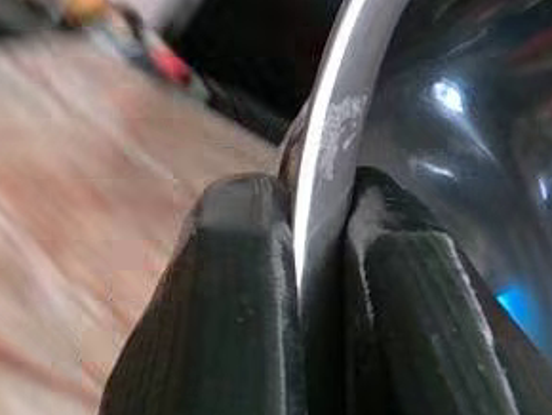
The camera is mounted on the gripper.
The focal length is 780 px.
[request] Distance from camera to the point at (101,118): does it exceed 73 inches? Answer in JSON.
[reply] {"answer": false}
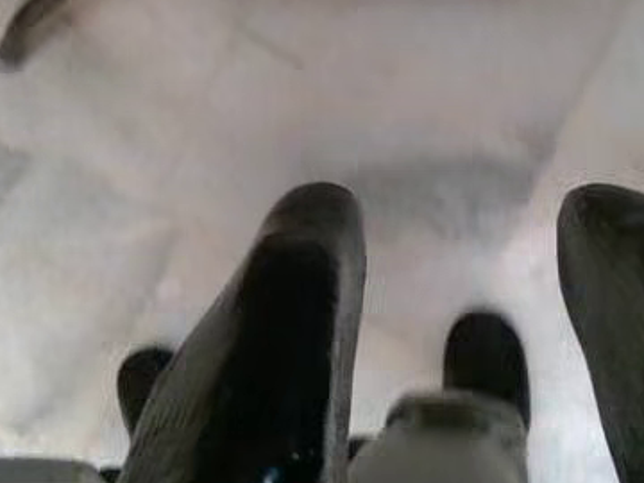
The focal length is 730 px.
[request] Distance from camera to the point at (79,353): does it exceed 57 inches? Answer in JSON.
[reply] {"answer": false}
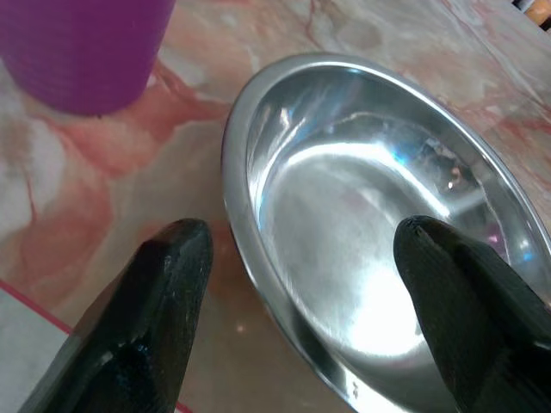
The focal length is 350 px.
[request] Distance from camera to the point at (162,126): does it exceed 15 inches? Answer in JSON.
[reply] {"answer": false}
